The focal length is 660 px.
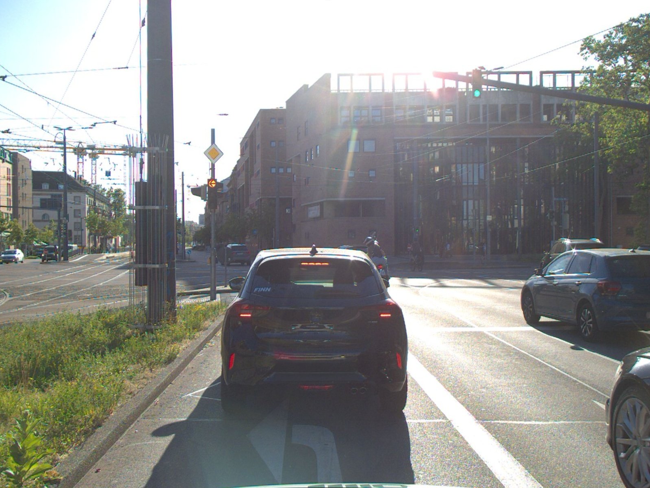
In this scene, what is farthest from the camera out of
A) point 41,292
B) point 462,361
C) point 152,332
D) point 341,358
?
point 41,292

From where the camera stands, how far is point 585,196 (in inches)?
2893

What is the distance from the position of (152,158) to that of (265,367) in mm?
5932

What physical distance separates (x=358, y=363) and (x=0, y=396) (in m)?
3.15

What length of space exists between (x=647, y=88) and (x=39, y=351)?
1600 inches

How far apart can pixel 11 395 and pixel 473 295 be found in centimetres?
1607

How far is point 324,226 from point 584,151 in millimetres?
31042

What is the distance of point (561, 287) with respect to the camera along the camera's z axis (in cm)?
1173

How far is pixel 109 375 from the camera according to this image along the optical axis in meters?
7.08

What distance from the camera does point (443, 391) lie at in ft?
22.6

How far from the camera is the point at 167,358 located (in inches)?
318

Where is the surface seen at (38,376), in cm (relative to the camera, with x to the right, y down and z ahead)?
(-306, 135, 702)

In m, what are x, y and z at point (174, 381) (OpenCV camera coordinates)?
(-1.66, 1.44, 7.26)

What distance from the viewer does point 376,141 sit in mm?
74943

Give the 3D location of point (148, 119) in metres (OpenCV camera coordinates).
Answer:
(-2.99, -2.00, 11.09)

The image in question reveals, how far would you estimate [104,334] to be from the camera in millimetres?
9992

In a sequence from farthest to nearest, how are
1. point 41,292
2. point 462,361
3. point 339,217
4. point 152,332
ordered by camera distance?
1. point 339,217
2. point 41,292
3. point 152,332
4. point 462,361

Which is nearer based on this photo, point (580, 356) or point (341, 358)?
point (341, 358)

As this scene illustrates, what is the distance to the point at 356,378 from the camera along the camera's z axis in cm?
546

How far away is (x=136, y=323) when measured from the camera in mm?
10805

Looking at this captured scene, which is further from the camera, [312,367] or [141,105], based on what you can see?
[141,105]

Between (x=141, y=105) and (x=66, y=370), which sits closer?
(x=66, y=370)

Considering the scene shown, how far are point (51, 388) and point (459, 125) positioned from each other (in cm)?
7313
